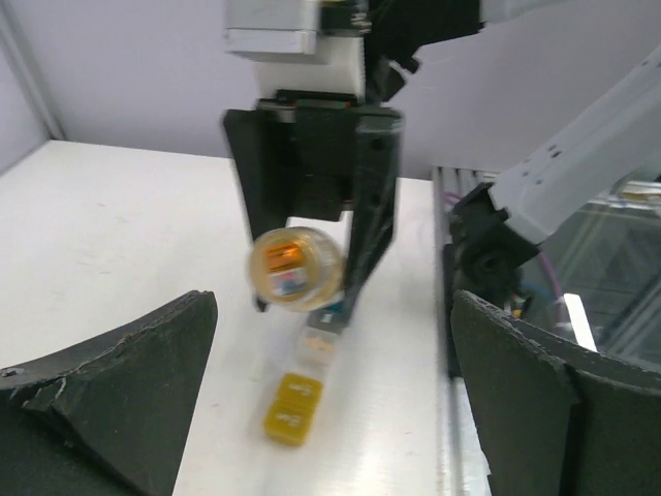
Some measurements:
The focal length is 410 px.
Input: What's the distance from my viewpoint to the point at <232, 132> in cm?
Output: 22.8
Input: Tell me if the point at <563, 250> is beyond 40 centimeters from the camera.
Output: Yes.
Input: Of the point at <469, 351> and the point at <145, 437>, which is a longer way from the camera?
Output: point at <469, 351>
